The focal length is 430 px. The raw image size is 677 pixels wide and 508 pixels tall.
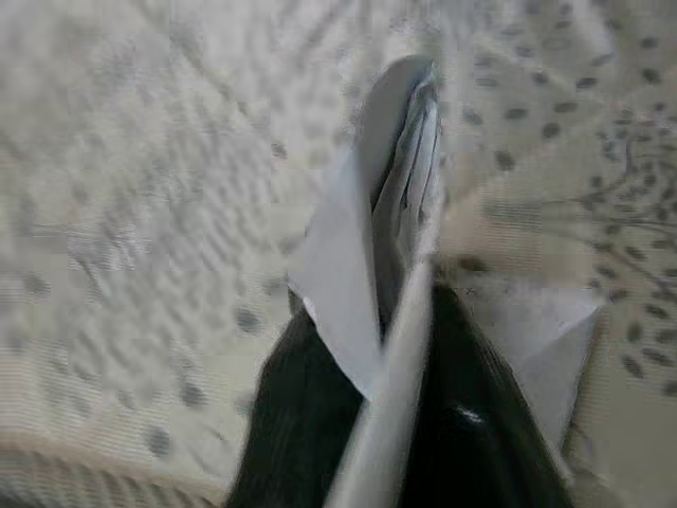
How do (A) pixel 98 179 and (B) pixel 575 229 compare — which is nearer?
(B) pixel 575 229

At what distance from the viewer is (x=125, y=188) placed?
0.16 m

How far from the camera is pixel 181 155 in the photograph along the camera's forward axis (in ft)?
0.54

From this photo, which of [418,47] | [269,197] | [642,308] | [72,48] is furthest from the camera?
[72,48]

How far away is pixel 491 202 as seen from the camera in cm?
12.6

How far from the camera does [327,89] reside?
0.17 meters

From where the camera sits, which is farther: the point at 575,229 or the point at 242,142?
the point at 242,142

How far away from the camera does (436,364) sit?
0.06m

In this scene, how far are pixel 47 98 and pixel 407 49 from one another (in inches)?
6.64

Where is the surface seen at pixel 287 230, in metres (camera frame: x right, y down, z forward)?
(-0.015, -0.006, 0.132)

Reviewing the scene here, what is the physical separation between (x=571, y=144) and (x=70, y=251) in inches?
6.57

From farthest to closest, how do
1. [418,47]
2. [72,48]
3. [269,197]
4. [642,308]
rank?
[72,48] > [418,47] > [269,197] > [642,308]

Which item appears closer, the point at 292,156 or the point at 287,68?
the point at 292,156

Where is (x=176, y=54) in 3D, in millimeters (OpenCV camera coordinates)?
(-78, -95, 208)

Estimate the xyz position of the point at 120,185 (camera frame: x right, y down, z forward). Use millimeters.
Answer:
(-80, -24, 158)

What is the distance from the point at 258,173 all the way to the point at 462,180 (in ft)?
0.23

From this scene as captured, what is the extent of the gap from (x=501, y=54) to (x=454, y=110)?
0.04 metres

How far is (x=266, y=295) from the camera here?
11.9 cm

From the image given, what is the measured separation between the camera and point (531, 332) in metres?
0.11

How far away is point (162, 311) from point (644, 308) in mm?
127

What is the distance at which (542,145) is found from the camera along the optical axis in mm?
137

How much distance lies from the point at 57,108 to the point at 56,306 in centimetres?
11.3

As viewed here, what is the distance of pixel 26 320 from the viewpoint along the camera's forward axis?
13.0 cm
